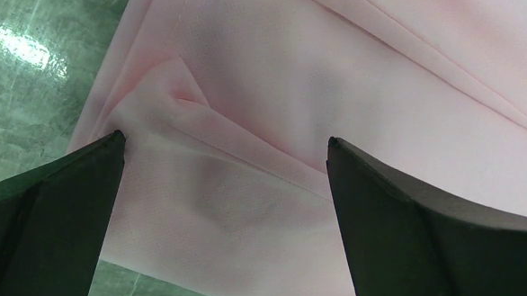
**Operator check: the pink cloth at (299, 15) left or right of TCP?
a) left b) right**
b) right

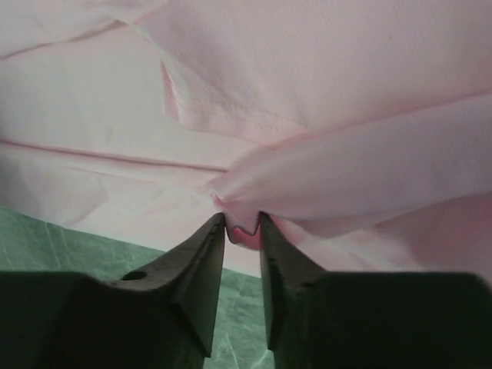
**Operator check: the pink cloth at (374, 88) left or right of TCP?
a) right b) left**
a) right

